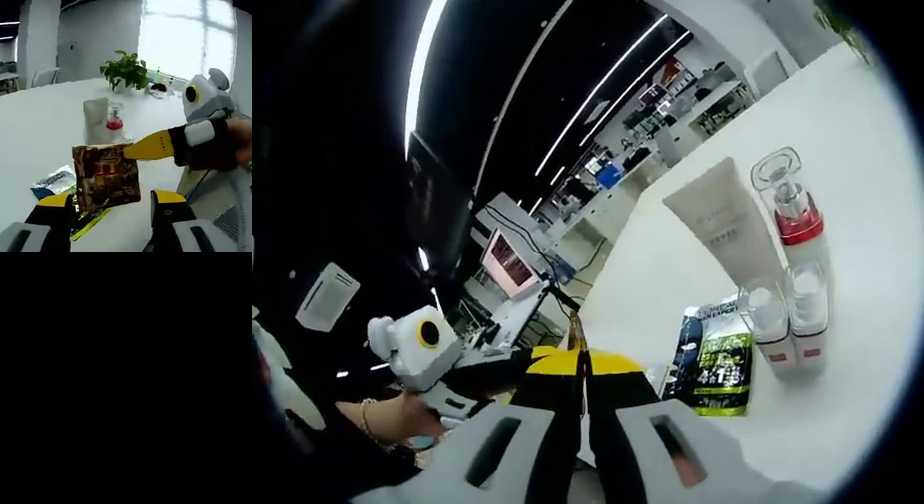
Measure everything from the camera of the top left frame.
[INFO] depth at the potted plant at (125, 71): 93 cm
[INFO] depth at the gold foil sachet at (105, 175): 12 cm
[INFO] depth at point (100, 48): 263 cm
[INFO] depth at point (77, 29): 267 cm
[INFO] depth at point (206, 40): 171 cm
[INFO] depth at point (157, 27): 204 cm
